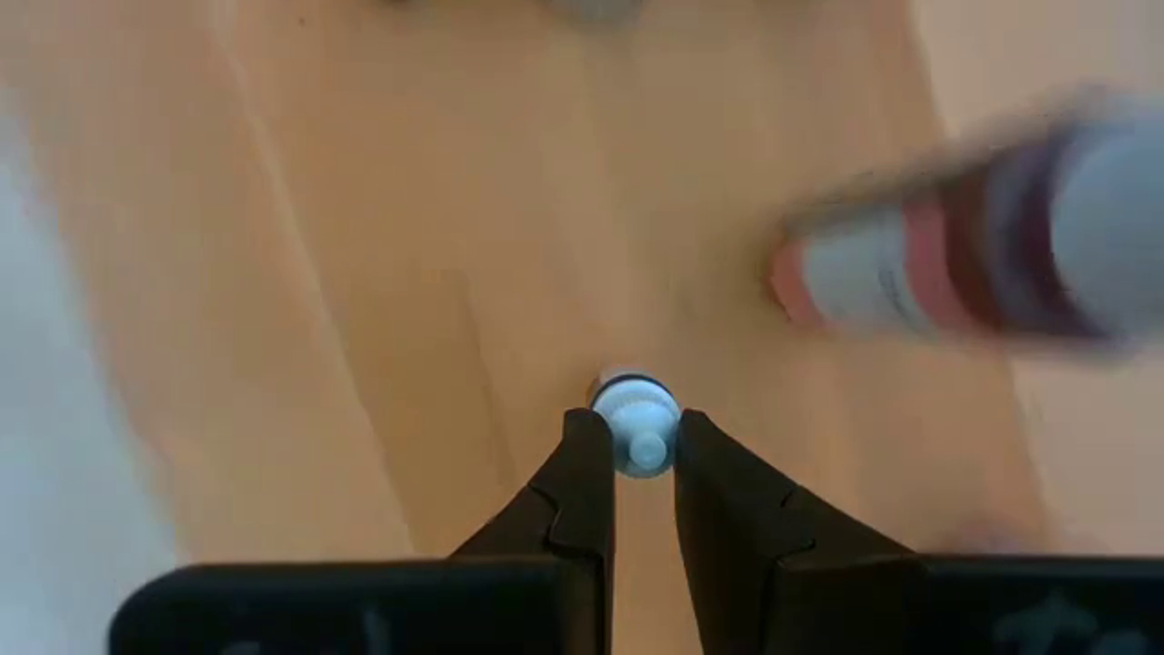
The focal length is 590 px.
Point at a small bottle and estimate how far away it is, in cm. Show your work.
Position in the image: (635, 423)
Endpoints: (636, 373), (636, 477)
Size in pixels = 477 - 373 = 104 px
Real size ≈ 1.9 cm
Depth = focal length · real size / size in pixels = 590 · 1.9 / 104 = 10.8 cm
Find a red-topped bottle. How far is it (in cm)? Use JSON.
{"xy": [946, 255], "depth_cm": 8.3}
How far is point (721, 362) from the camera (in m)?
0.156
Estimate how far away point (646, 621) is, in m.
0.158
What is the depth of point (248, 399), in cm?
14.8
